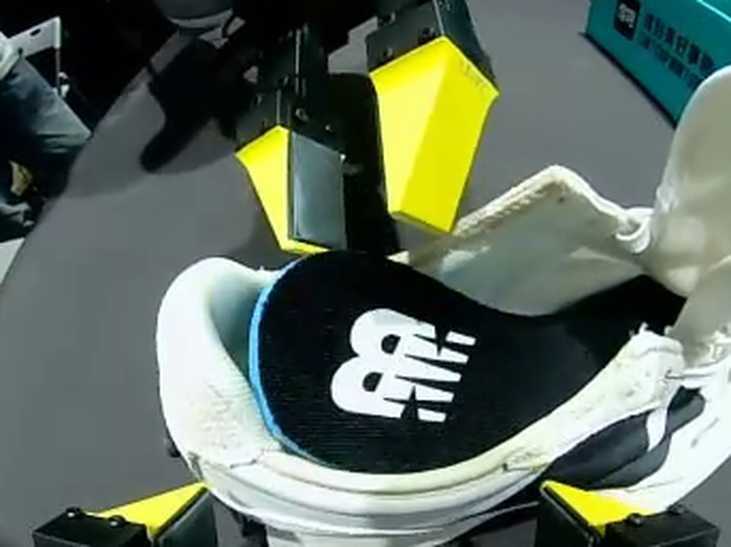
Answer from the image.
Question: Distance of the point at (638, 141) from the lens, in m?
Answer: The camera is 0.348 meters from the point at (638, 141).

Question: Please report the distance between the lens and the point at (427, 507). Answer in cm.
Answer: About 9.9 centimeters.

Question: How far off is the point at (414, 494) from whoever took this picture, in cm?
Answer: I'd say 9.8 centimeters.

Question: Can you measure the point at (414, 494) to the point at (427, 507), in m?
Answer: 0.006 meters or so.

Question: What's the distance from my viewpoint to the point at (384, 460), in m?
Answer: I'd estimate 0.104 meters.

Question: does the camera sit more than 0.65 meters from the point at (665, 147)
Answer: No

